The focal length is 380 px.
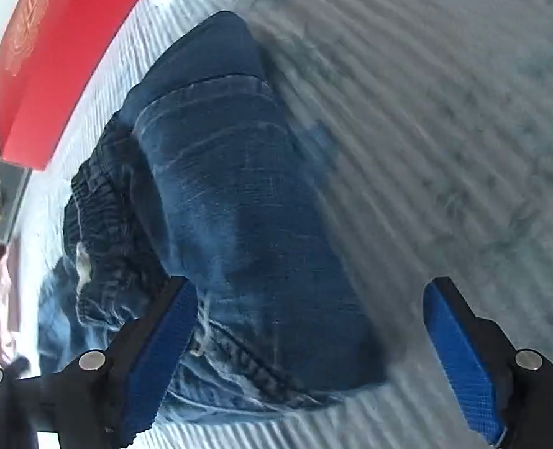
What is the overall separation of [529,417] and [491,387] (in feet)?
0.040

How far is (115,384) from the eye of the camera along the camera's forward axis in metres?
0.074

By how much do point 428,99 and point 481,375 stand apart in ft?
0.330

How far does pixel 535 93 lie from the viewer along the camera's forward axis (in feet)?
0.328

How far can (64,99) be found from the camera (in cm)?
47.7

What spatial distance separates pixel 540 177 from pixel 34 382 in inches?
5.89

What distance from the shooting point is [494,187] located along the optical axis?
0.109 meters

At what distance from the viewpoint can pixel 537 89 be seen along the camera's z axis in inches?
3.91

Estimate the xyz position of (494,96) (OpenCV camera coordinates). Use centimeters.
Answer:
(7.4, -4.3, 11.1)

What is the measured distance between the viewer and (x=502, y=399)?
0.062 metres

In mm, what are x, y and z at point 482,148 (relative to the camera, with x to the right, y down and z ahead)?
(68, -24, 113)

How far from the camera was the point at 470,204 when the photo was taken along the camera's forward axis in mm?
114

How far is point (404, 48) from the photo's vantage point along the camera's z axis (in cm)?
13.8

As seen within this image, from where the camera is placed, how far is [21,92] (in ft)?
1.472

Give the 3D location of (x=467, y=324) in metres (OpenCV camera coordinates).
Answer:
(0.045, 0.025, 0.082)

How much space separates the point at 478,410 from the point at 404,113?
0.108 meters

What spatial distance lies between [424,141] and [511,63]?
1.73 inches
